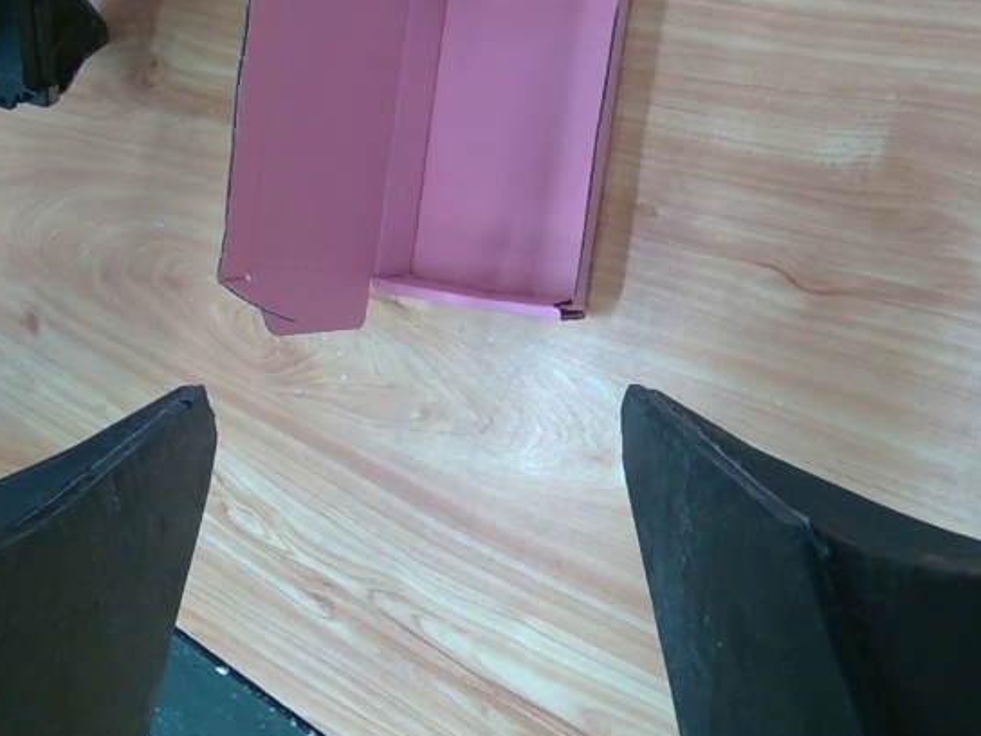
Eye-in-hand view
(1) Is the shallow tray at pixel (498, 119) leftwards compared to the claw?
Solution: No
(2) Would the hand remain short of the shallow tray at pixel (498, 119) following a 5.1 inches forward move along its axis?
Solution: Yes
